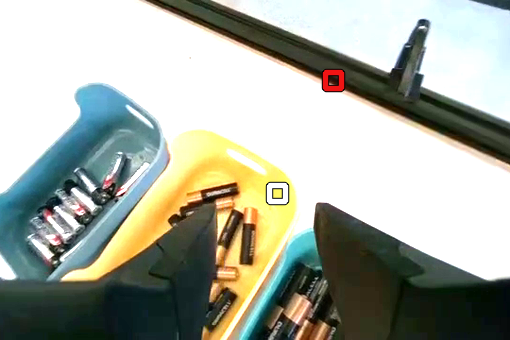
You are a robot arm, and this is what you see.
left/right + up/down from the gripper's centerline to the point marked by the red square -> 3.0 in right; 1.3 in up.
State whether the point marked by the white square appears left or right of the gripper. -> Right.
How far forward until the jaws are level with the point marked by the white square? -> 4.0 in.
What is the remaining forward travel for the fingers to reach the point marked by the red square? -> 7.7 in.
